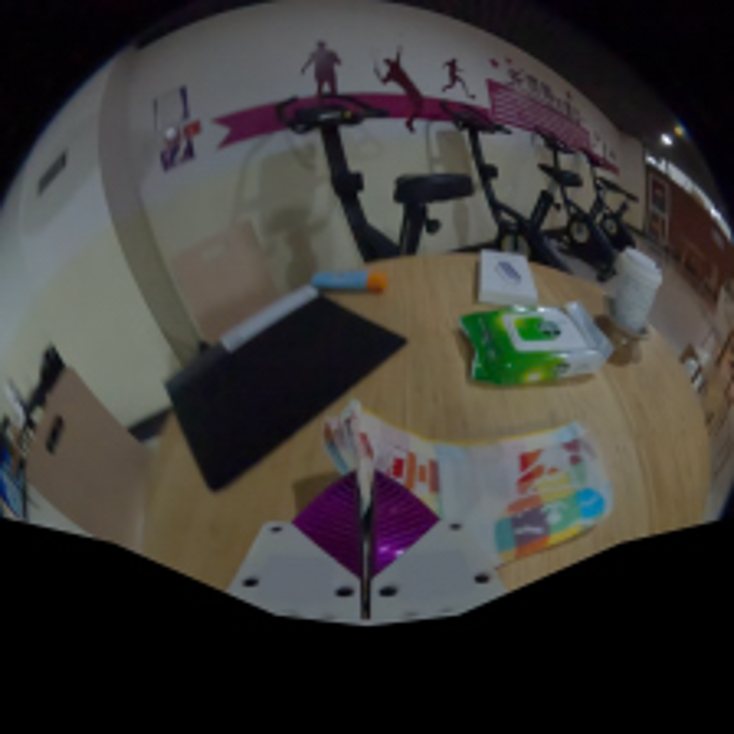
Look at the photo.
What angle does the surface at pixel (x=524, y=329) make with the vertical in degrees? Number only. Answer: 85
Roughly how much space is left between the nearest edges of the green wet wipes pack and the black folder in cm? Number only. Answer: 7.9
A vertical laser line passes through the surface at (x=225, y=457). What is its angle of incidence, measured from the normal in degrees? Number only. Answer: 2
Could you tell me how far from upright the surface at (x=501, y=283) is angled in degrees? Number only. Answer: 87
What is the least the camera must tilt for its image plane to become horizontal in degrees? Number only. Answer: 47
